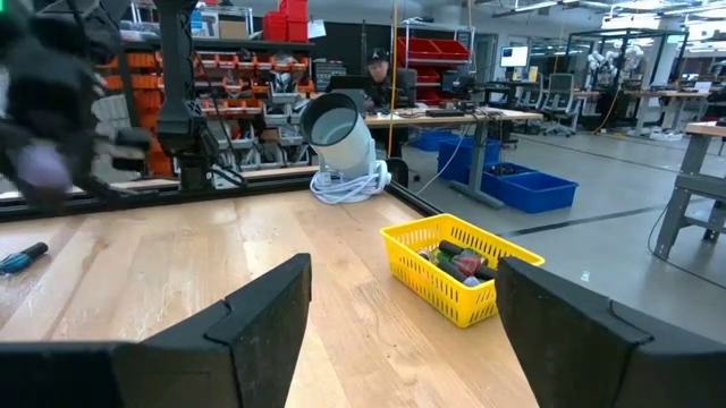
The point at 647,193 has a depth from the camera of 11 feet.
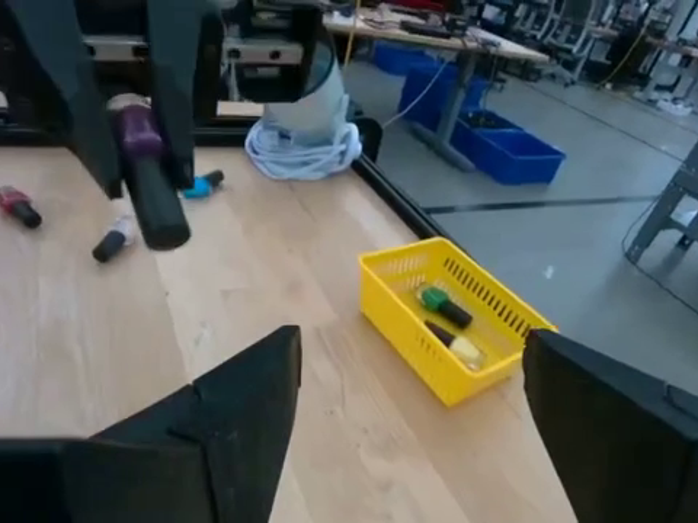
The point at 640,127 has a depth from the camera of 16 feet.
